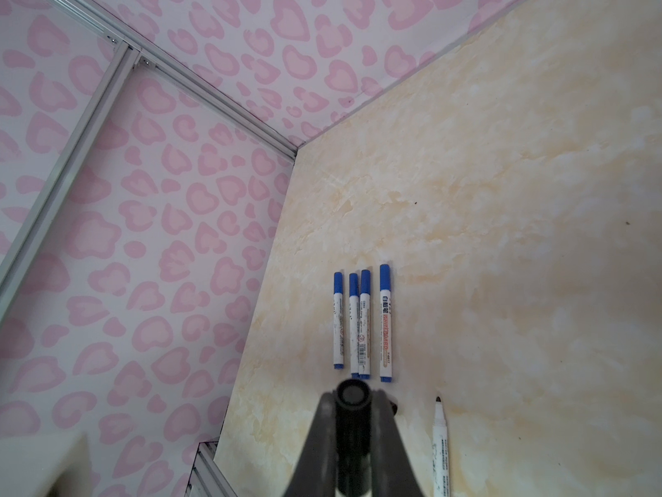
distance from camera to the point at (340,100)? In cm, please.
Close to 63.1 centimeters.
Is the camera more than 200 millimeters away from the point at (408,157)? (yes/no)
yes
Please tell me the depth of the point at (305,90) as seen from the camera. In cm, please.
Its depth is about 63.3 centimeters.
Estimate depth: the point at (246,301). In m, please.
Maybe 0.748 meters.
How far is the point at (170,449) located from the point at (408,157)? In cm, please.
Estimated: 73.7 centimeters.
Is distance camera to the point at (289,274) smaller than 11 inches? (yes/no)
no
